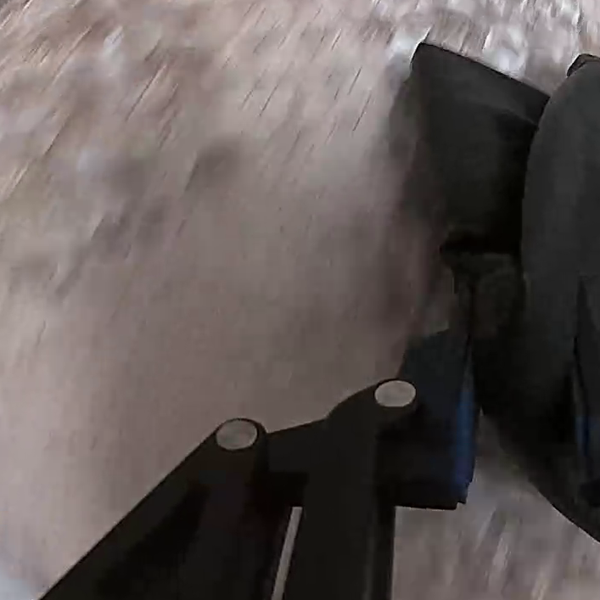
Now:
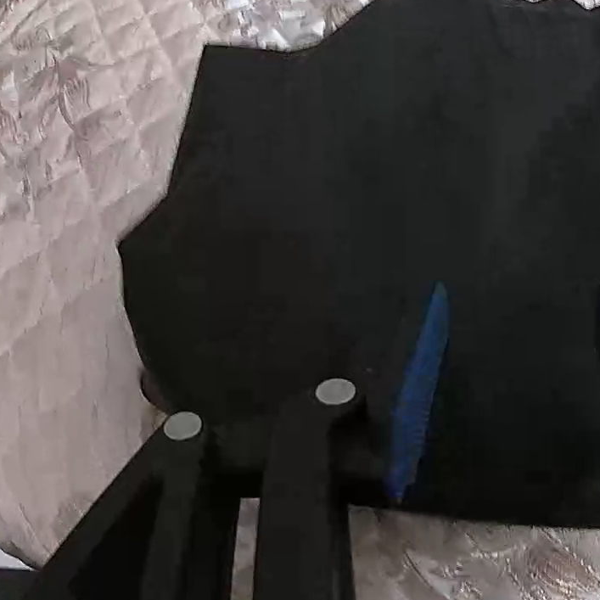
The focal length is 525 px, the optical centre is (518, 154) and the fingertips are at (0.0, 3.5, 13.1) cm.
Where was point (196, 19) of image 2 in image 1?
[353, 55]
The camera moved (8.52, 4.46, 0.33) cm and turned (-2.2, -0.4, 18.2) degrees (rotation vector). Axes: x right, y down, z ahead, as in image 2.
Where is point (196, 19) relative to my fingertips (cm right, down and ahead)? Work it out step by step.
In image 1: (353, 55)
Lens distortion: too large to triangulate
Depth ~ 24.2 cm
Right of the camera ~ -17.7 cm
Down from the camera ~ -7.4 cm
Offset = (right, down, depth) - fingertips = (-17.7, -7.4, 24.2) - (0.0, 3.5, 13.1) = (-17.7, -10.9, 11.1) cm
Would the fingertips close on that exact spot? no
